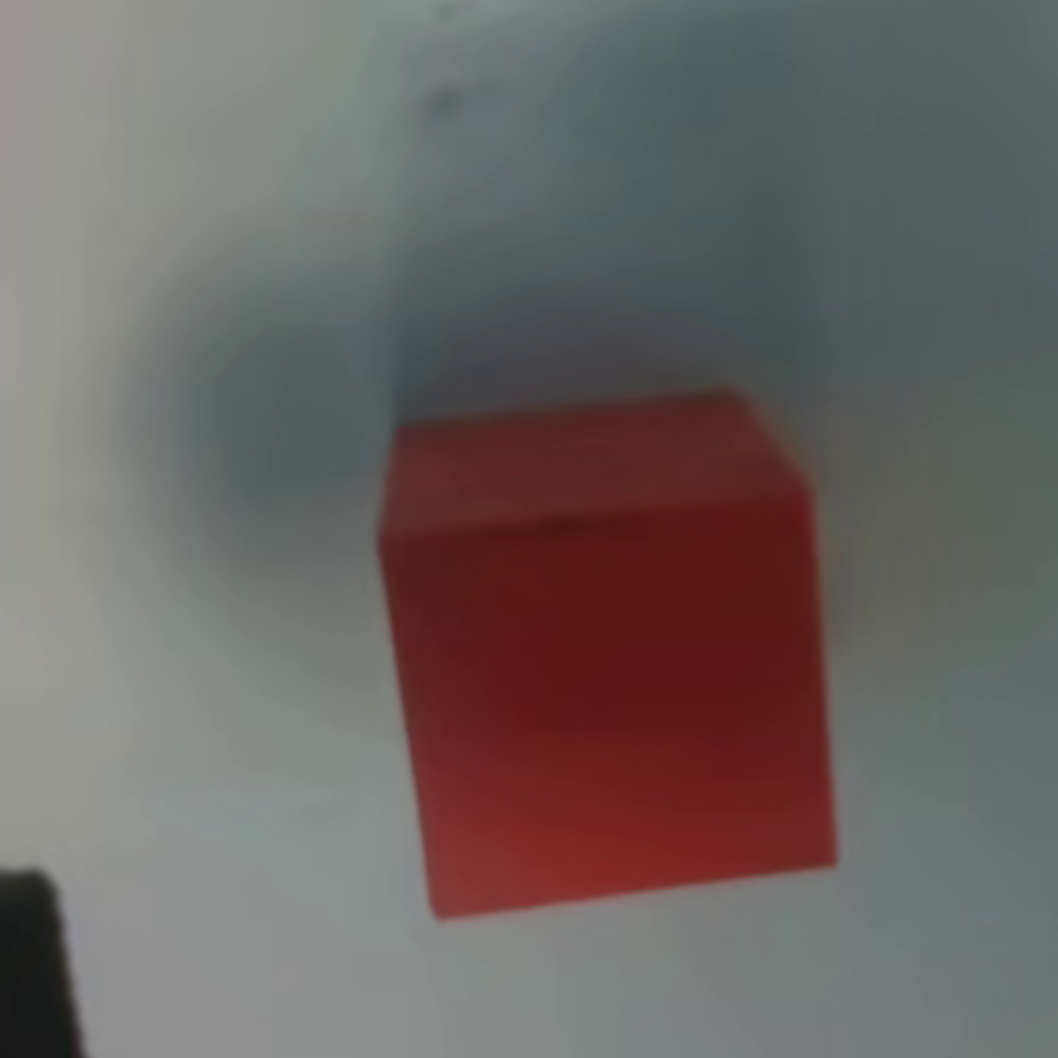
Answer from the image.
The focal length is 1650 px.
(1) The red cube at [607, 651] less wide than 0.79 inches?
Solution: no
